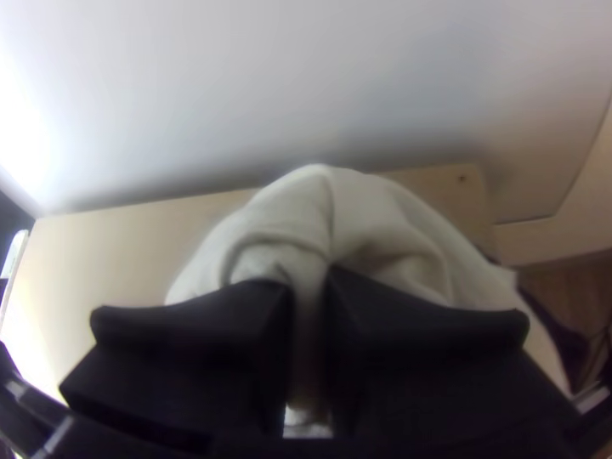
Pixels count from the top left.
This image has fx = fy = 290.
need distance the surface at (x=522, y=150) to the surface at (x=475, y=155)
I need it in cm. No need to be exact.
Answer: about 9 centimetres
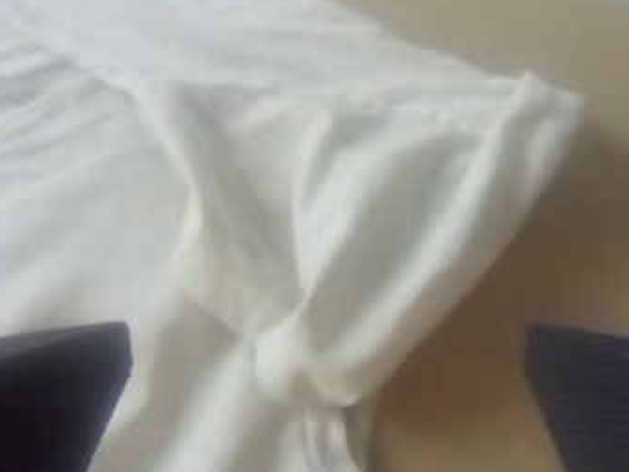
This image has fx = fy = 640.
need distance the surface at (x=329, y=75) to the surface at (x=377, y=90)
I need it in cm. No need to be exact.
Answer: about 3 centimetres
